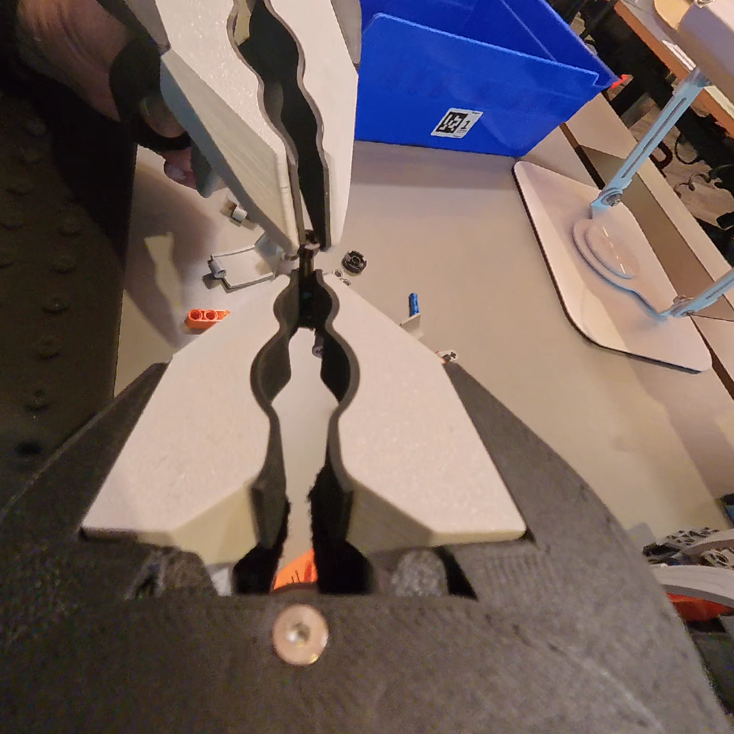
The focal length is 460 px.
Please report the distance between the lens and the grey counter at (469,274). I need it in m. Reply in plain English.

The distance from the camera to the grey counter at (469,274) comes out to 0.364 metres.

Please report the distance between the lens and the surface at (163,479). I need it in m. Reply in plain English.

The distance from the camera to the surface at (163,479) comes out to 0.069 metres.

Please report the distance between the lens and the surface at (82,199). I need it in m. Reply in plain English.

The distance from the camera to the surface at (82,199) comes out to 0.207 metres.

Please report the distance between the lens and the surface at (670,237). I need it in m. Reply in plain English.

The distance from the camera to the surface at (670,237) comes out to 0.576 metres.

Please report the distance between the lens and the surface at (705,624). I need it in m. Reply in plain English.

The distance from the camera to the surface at (705,624) comes out to 0.214 metres.

